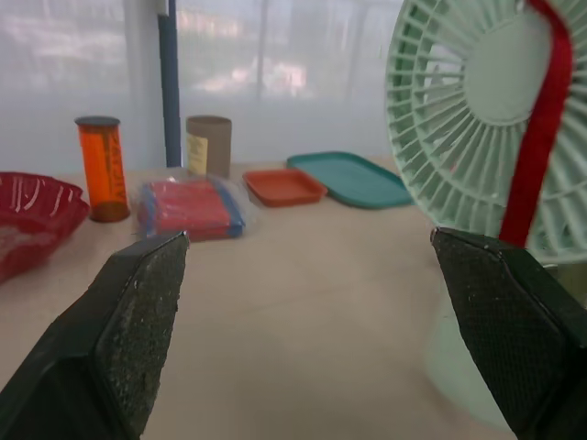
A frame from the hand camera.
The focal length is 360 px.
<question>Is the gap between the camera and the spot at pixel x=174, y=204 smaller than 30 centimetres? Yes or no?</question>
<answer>no</answer>
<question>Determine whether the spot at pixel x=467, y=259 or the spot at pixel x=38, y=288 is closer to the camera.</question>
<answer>the spot at pixel x=467, y=259</answer>
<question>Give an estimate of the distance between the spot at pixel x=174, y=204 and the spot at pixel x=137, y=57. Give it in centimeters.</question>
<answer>44.8 centimetres</answer>
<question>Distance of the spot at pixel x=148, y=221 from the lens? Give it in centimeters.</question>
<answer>43.3 centimetres</answer>
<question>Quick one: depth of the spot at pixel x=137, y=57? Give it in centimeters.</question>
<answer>72.5 centimetres</answer>
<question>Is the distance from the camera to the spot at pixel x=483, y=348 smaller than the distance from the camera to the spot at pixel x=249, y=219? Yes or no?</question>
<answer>yes</answer>
